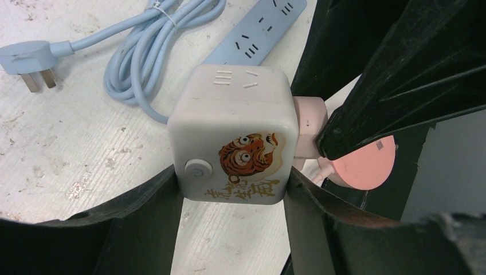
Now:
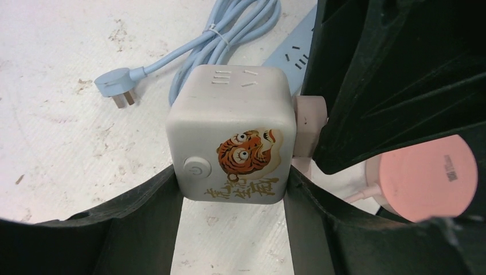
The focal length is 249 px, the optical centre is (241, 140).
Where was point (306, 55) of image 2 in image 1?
[255, 45]
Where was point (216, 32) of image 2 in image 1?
[163, 12]
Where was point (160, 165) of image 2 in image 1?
[94, 162]
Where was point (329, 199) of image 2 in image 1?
on the gripper
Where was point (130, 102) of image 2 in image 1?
[50, 85]
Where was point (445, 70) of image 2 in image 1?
moved
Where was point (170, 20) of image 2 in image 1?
out of view
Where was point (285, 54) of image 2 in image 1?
[235, 42]
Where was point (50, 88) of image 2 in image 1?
out of view
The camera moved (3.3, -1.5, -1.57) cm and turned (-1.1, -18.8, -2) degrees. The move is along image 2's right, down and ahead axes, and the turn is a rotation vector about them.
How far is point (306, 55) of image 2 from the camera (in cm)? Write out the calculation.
Match in image 1: (255, 45)
Lens distortion: small
Without the rotation = (255, 45) rotated by (1.1, 18.8, 2) degrees = (346, 34)
Disparity in x = 346 - 306 = 40 px
Pixels from centre = 346 - 241 = 105 px
Depth = (focal length * move right - pixels from centre * move ahead) / disparity = (249 * 3.3 - 105 * (-1.57)) / 40 = (821.7 - (-164.85)) / 40 = 986.55 / 40 = 24.7 cm
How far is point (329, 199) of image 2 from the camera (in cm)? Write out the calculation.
Match in image 1: it moves with the camera, so can't triangulate
Estimated depth ~ 9.0 cm
